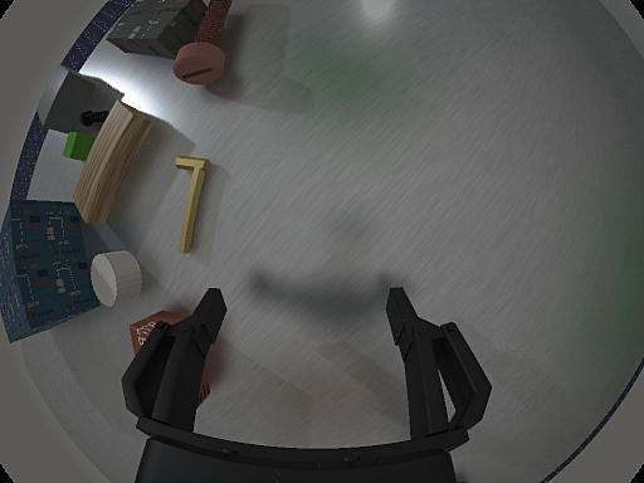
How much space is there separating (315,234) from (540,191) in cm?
17.1

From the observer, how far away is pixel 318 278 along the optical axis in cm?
14.8

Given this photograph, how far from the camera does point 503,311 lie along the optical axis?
13.6 centimetres

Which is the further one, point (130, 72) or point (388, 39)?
point (130, 72)

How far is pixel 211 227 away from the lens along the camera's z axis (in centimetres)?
15.4

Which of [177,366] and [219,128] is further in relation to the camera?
[219,128]

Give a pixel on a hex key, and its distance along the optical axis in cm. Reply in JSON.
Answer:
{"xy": [193, 198], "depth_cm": 14.6}

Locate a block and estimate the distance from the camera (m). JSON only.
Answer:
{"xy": [110, 161], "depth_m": 0.135}

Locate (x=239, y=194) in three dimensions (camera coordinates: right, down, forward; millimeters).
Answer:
(-54, -31, 150)

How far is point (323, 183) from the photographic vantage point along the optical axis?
5.69 inches

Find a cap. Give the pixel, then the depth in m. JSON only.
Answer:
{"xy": [116, 277], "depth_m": 0.136}

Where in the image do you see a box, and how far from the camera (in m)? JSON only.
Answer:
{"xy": [159, 32], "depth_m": 0.112}

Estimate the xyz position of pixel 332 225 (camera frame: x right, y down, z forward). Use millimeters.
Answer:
(6, -9, 145)

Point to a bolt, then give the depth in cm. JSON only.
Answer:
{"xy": [204, 52], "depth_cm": 11.4}

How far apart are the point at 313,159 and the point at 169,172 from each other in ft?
0.368

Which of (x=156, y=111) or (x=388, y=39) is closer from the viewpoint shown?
(x=388, y=39)

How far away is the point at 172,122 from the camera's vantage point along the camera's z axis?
15.3cm

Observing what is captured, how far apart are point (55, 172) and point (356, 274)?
0.405 metres

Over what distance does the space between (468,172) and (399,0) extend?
6.47 inches

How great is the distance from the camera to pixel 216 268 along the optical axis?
0.509 ft

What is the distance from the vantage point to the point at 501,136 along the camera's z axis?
12.9 centimetres

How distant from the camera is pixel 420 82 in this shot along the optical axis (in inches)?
5.24
